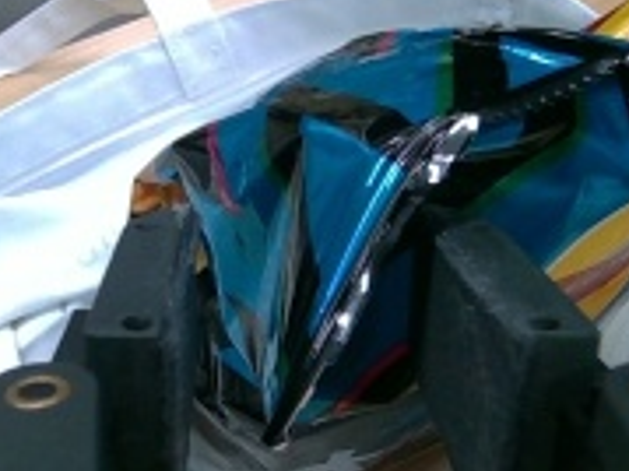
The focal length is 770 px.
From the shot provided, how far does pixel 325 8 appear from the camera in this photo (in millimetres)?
304

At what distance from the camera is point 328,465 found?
140 millimetres

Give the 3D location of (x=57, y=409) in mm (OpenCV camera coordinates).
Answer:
(-23, 16, 66)

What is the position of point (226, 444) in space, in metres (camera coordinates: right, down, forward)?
(-0.016, 0.037, 0.136)

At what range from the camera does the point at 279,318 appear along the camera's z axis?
10.7 cm

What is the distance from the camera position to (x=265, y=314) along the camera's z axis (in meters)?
0.113

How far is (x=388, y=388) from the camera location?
0.371ft

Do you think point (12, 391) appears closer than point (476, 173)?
Yes

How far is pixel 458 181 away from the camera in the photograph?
0.104 metres

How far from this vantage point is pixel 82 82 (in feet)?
0.968

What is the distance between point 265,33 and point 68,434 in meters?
0.265

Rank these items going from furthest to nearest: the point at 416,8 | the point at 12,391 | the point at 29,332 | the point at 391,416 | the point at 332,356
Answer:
the point at 416,8, the point at 29,332, the point at 391,416, the point at 332,356, the point at 12,391

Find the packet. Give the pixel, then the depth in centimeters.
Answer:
[567,135], 11.0 centimeters

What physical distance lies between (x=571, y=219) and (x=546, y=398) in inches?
1.83

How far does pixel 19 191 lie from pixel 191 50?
0.293 ft

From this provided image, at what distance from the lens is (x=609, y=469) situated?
7.0 centimetres

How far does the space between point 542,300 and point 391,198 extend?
23 mm

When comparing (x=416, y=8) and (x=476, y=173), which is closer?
(x=476, y=173)
